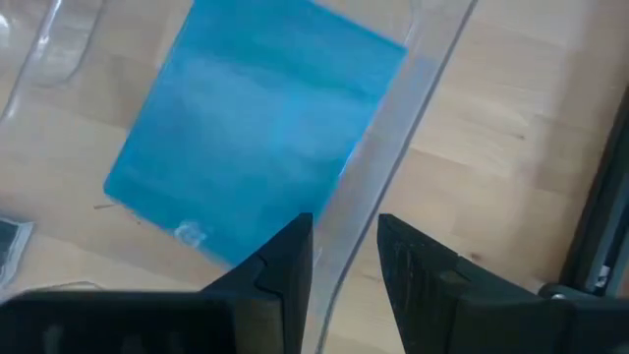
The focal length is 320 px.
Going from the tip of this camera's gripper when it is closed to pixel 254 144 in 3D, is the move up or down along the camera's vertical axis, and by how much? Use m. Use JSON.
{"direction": "up", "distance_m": 0.041}

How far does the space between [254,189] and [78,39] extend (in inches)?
6.54

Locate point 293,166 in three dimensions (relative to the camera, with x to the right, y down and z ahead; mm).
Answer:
(-14, -8, 218)

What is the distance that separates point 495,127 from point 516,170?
0.033 metres

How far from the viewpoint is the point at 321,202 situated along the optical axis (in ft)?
0.723

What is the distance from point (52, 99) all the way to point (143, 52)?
0.076m

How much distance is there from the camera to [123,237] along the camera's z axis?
0.230 metres

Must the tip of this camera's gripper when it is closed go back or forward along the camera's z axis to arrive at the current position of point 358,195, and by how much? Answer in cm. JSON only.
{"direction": "forward", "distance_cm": 11.4}

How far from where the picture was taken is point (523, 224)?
0.220m

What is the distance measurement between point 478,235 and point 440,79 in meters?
0.111

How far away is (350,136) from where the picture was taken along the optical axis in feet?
0.719

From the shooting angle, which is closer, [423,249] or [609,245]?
[423,249]

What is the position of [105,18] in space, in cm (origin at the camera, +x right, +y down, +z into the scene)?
(-14.8, -11.3, 22.4)

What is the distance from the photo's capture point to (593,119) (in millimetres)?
215

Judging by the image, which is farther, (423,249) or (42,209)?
(42,209)

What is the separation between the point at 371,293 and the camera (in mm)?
226

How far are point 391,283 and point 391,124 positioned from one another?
0.487ft

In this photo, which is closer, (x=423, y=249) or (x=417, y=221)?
(x=423, y=249)

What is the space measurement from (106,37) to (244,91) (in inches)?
4.29

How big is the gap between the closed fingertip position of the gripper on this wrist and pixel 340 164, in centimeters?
11.4

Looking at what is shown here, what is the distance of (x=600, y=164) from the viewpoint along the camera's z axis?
21.6 cm

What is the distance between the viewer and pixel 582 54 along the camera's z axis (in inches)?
8.40

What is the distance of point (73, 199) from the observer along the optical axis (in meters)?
0.230

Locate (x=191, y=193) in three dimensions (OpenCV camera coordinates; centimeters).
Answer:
(-8.5, 1.1, 22.2)

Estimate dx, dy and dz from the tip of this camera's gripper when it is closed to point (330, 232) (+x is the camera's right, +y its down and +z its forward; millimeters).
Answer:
(2, 20, 115)
